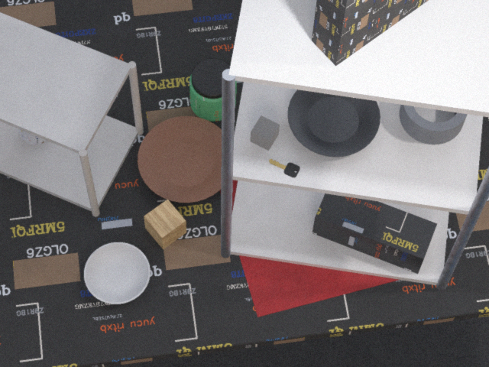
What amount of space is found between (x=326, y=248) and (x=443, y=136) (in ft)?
1.269

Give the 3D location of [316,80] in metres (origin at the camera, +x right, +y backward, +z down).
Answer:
(0.099, -1.733, -0.141)

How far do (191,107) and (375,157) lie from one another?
0.522 metres

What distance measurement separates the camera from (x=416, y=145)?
2053mm

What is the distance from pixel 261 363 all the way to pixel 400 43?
5.195 ft

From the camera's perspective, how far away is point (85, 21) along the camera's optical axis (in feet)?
8.306

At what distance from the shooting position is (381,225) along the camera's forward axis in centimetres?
225.9

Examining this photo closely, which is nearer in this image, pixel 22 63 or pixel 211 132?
pixel 22 63

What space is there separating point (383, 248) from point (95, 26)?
2.446 feet

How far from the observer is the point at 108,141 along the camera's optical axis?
2404 mm

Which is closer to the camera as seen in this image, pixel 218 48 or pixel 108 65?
pixel 108 65

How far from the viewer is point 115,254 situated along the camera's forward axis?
2307 mm

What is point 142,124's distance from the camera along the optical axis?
239.7 cm

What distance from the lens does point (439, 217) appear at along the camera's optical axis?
2.350m

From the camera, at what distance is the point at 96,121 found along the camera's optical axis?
7.059 feet

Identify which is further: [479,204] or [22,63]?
[22,63]

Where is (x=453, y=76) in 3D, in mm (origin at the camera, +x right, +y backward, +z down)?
(288, -1740, -148)
